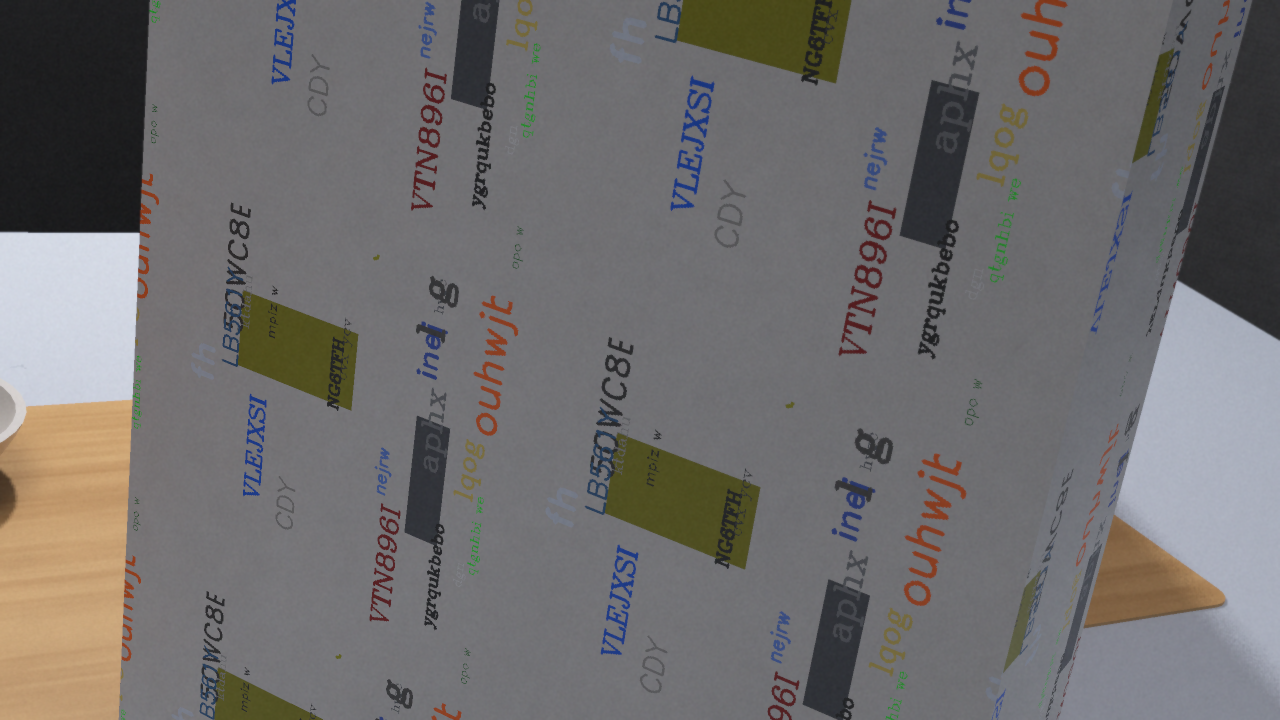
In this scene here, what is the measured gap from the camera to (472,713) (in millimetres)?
357

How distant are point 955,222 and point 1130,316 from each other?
0.122ft

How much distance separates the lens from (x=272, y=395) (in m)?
0.361

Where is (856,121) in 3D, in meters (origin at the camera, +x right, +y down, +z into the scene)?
(0.033, -0.036, 0.284)

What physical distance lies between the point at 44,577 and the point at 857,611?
0.293m

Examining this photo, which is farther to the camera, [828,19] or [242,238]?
[242,238]

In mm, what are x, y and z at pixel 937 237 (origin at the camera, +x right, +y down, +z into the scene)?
(45, -19, 282)

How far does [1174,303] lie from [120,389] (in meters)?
0.508

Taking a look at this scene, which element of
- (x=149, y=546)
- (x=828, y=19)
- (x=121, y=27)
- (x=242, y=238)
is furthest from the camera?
(x=121, y=27)

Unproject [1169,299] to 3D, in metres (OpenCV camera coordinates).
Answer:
(0.091, -0.010, 0.319)

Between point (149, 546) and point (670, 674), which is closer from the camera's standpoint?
point (670, 674)

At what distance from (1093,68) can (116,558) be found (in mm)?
359

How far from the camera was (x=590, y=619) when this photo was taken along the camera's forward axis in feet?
1.102

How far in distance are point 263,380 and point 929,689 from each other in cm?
14.3

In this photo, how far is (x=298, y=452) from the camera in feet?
1.187

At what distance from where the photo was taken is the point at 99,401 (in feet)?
2.062

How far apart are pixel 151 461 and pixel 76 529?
17.6 centimetres

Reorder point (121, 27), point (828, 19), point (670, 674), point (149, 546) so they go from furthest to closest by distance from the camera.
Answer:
point (121, 27), point (149, 546), point (670, 674), point (828, 19)

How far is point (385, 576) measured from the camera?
35.9 cm

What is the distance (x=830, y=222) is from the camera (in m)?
0.291

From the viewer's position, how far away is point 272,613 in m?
0.377

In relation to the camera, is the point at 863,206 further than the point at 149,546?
No

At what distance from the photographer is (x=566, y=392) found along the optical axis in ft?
1.067
